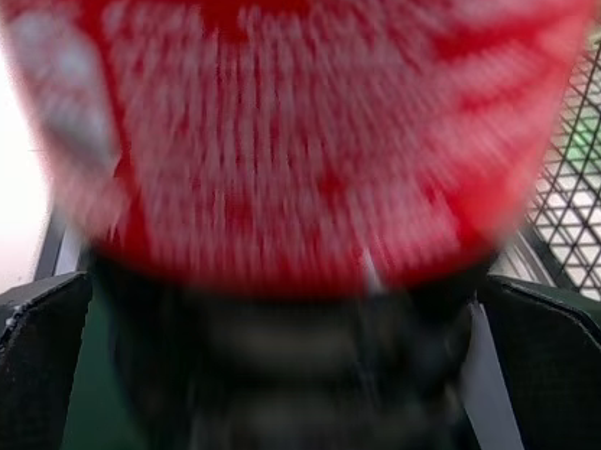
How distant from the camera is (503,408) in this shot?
103mm

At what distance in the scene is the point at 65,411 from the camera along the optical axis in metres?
0.08

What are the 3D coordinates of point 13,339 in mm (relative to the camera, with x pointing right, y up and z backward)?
(-35, -14, -66)

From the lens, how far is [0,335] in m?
0.07

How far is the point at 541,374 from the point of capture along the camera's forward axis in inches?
3.30

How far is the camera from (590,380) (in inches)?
2.91

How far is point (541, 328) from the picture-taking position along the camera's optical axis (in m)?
0.08

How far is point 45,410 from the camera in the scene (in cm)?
7.3

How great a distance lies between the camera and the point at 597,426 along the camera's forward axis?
0.237 feet

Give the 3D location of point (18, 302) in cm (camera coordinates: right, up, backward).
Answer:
(-3.8, -1.0, -7.3)

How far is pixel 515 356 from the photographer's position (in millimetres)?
89

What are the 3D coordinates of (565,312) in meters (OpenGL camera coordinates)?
(0.035, -0.012, -0.079)
